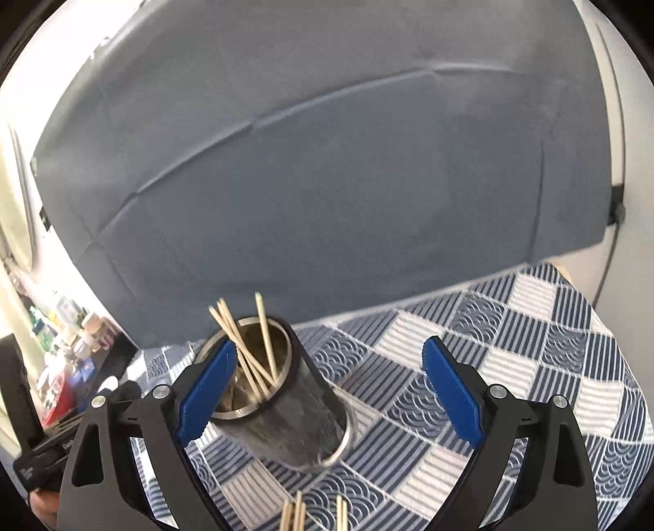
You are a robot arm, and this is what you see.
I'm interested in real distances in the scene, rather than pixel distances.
direct distance the point at x=367, y=288–the point at x=384, y=204 - 13.3 cm.
direct distance the point at x=203, y=278–the point at x=490, y=315 - 44.5 cm.
direct distance the point at x=308, y=192–the point at x=273, y=458 - 29.2 cm.
the point at x=490, y=315 z-depth - 30.2 cm.
closest to lens, the point at x=492, y=182 or the point at x=273, y=458 - The point at x=273, y=458.
the point at x=367, y=288 minus the point at x=384, y=204 depth - 7.9 cm.
